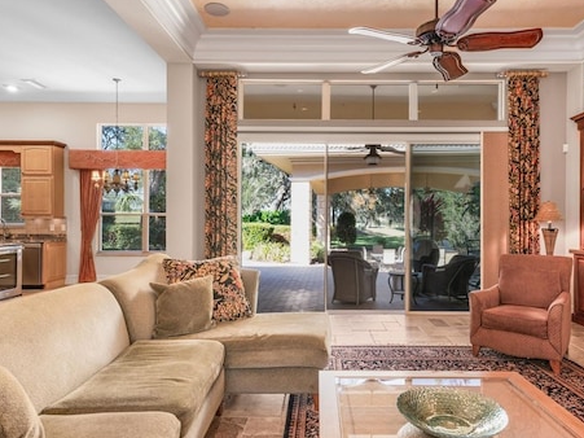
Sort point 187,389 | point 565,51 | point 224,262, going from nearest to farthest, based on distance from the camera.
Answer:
1. point 187,389
2. point 224,262
3. point 565,51

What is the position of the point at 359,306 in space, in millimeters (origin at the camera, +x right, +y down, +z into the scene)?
(937, 1200, 5678)

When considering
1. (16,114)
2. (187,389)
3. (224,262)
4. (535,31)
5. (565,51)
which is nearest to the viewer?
(187,389)

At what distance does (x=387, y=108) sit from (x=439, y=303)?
8.93 ft

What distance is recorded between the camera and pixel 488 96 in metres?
5.37

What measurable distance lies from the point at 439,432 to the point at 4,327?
1787 millimetres

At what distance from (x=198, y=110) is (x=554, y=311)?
4479 millimetres

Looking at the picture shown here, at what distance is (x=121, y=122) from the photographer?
816 centimetres

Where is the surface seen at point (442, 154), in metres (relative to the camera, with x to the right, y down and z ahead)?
(2.04, -0.87, 5.49)

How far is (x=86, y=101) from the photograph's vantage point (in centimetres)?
807

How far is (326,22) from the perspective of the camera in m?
4.74

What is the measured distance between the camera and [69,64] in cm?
623

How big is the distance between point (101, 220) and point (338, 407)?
7402mm

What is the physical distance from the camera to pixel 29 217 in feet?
25.6

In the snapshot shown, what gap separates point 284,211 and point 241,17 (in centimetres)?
275

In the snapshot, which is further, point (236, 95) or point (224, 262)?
point (236, 95)

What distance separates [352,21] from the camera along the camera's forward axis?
467cm

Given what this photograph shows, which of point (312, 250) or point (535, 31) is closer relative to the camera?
point (535, 31)

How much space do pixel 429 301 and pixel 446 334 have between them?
107 cm

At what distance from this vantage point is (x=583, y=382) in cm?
304

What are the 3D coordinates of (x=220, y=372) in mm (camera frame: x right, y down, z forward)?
(-425, 933, 2584)

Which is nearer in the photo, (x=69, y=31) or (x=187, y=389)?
(x=187, y=389)

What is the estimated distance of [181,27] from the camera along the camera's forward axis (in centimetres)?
455
